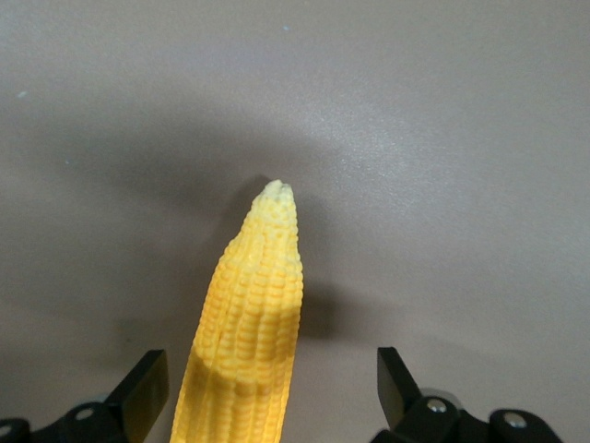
1. how about the spot at <284, 425>, is it farther than 11 cm from the camera
Answer in JSON.
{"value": true}
2. how about the corn at <246, 322>, is it farther than 10 cm from the camera
Answer in JSON.
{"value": true}
3. how about the spot at <343, 402>, is it farther than 13 cm from the camera
Answer in JSON.
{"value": true}
4. how about the spot at <94, 398>, is it farther than 30 cm from the camera
Answer in JSON.
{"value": false}
5. how about the spot at <167, 17>, is it farther than 30 cm from the camera
Answer in JSON.
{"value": false}
6. how about the spot at <97, 365>, is it farther than 42 cm from the camera
Answer in JSON.
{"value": false}
7. depth of the spot at <26, 41>
Report lengths in cm. Answer in JSON.
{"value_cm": 15.4}
8. Depth estimate for the spot at <294, 175>, please. Report lengths in cm. Answer in JSON.
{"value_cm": 16.7}
